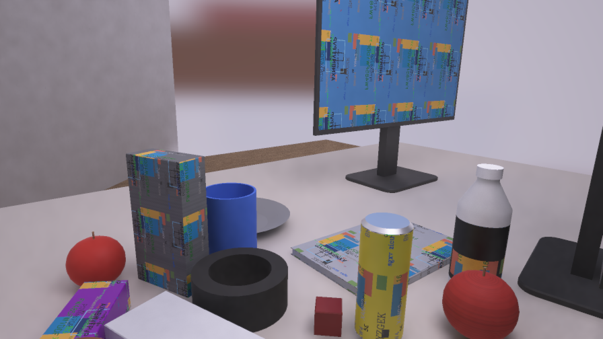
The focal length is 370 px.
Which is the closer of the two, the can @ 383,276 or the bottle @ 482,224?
The can
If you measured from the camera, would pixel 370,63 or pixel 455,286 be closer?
Pixel 455,286
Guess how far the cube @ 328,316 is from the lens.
About 15.9 inches
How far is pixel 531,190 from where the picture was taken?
About 37.6 inches
